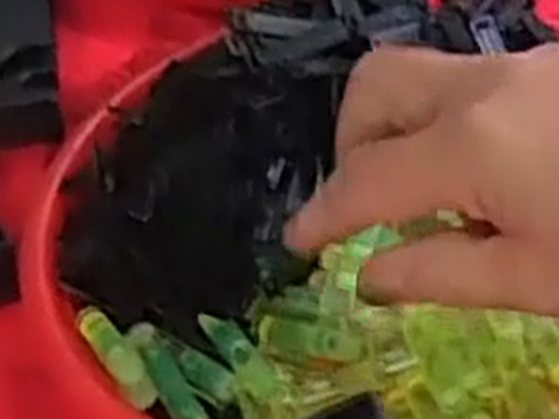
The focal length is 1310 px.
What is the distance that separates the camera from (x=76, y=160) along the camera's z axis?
484 millimetres

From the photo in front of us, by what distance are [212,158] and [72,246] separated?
2.22 inches

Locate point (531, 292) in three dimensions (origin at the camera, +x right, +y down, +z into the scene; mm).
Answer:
(67, 22, 347)

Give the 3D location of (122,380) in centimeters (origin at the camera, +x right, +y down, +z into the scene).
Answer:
(-4.9, 5.3, 42.1)

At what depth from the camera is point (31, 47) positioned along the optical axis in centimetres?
56.7

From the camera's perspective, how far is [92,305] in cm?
44.5

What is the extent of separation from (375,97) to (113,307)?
0.128 m

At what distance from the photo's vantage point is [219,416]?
426mm

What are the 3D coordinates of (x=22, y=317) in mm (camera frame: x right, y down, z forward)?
(-89, 37, 469)

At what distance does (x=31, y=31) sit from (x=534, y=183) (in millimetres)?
308

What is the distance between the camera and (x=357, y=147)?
1.254ft

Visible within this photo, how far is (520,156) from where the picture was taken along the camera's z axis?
0.332 meters

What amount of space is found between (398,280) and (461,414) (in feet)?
0.163

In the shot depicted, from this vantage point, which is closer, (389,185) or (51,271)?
(389,185)

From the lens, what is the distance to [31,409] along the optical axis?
448 mm

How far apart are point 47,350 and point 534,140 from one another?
7.75 inches

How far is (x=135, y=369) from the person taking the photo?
1.382 ft

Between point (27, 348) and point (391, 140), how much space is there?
165 millimetres

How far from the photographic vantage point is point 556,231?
1.100 ft
